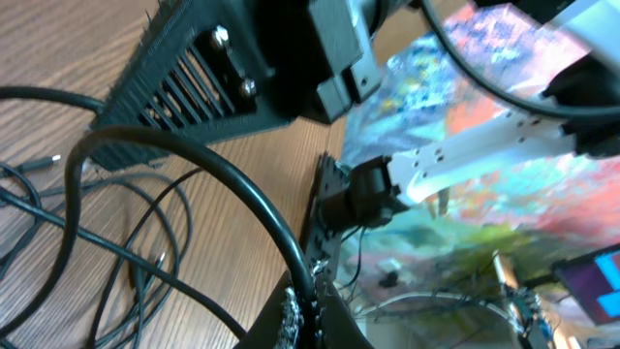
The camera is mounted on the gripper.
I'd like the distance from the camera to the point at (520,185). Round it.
That's 111cm.
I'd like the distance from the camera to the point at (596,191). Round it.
That's 105cm.
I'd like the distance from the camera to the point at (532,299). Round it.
That's 129cm.
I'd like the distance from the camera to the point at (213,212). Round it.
That's 40cm.
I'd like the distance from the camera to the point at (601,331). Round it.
That's 143cm.
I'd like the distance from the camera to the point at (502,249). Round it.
That's 136cm.
